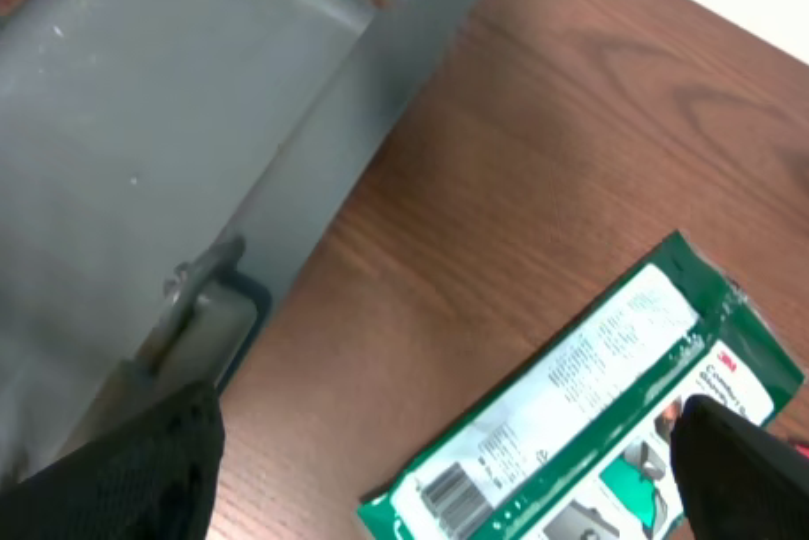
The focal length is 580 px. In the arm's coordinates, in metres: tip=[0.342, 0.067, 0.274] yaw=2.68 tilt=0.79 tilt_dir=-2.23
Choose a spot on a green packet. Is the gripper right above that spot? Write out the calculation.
Green packet: at (547, 468)
Spot straight below the gripper: (347, 412)
Error right in the image ~ 0.124 m
Error up in the image ~ -0.032 m
Image right, in the arm's axes = (cos(yaw), sin(yaw)) = (cos(2.68), sin(2.68)) = (-0.895, 0.445)
Image up, in the arm's axes = (-sin(yaw), cos(yaw)) = (-0.445, -0.895)
Move = error right * image right + error up * image up = 0.124 * (-0.895, 0.445) + (-0.032) * (-0.445, -0.895) = (-0.097, 0.084) m
Goal = tip + move = (0.342, 0.067) + (-0.097, 0.084) = (0.245, 0.151) m
Length of the move = sqrt((-0.097)**2 + 0.084**2) = 0.128 m
Lined up (within 0.02 m)? 0.128 >= 0.02, so no
